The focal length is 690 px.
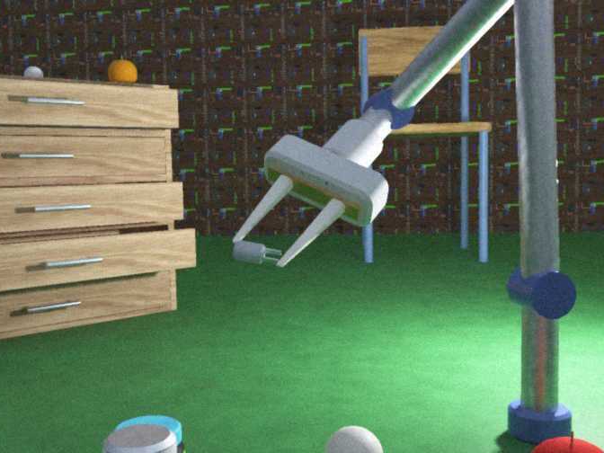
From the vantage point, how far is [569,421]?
0.809m

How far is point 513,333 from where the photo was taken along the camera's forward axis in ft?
4.383

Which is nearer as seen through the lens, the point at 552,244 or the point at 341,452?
the point at 341,452

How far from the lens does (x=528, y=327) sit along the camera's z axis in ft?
2.668

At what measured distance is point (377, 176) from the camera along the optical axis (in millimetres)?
810

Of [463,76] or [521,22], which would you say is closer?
[521,22]

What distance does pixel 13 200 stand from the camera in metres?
1.266

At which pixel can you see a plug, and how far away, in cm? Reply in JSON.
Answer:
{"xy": [253, 253], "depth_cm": 75.1}

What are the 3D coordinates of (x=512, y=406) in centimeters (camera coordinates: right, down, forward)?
(25.3, 21.7, 83.4)

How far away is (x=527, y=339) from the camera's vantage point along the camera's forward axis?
0.816 metres

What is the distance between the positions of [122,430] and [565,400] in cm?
67.3

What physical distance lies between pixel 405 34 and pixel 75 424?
2129 millimetres

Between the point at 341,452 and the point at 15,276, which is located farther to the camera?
the point at 15,276

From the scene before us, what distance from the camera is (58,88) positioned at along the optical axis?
4.328 feet

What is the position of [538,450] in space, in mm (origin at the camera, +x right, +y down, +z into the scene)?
(214, 203, 629)

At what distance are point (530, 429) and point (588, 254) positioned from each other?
5.870 feet

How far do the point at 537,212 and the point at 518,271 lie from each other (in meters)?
0.083

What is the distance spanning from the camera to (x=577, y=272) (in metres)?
2.044
